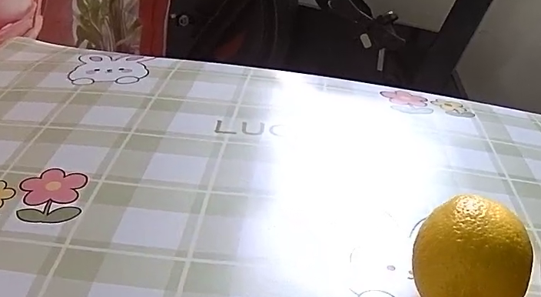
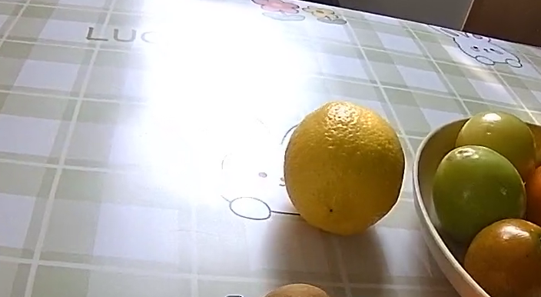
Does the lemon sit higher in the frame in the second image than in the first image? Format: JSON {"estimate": "yes"}
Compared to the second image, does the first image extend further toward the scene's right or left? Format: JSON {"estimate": "left"}
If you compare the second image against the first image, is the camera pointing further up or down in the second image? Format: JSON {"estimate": "down"}
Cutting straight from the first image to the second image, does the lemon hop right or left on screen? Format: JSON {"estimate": "left"}
